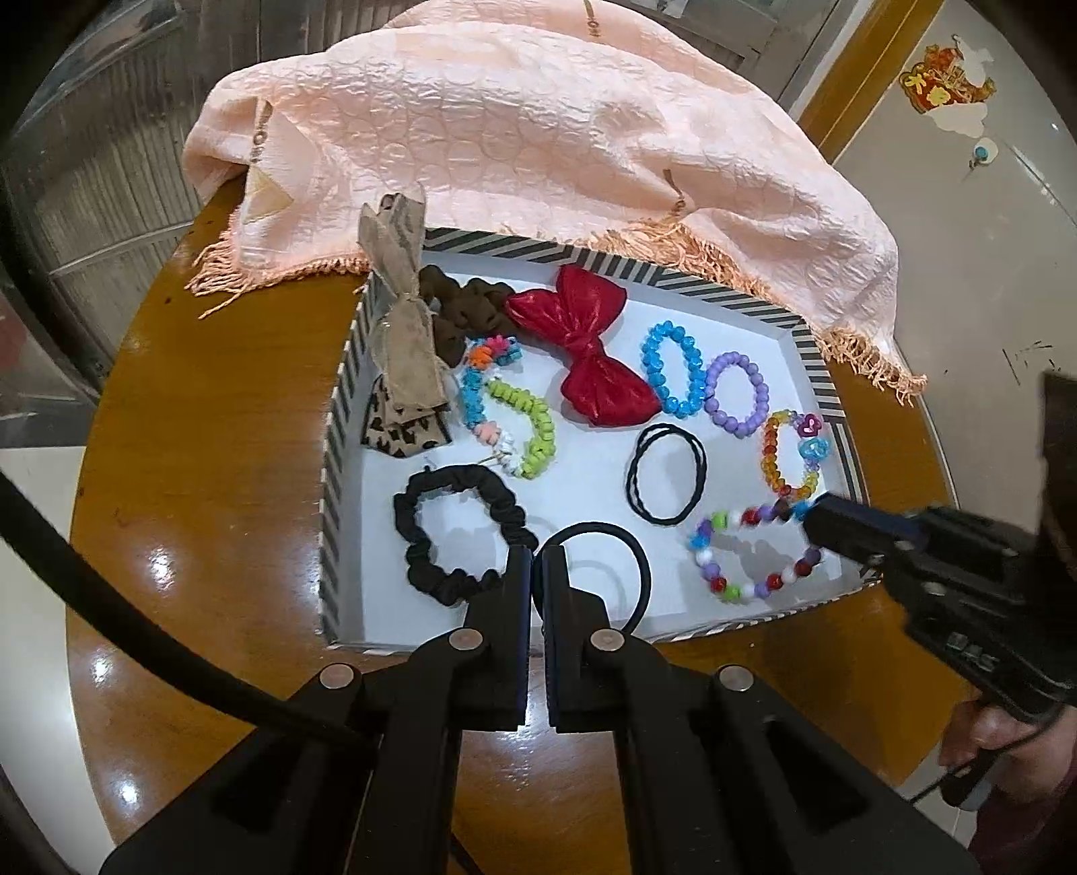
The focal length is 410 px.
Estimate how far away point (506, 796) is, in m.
0.143
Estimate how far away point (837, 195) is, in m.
0.261
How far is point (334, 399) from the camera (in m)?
0.160
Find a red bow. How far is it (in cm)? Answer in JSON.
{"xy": [600, 387], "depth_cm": 22.0}
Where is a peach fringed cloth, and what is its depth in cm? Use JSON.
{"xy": [547, 120], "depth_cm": 22.8}
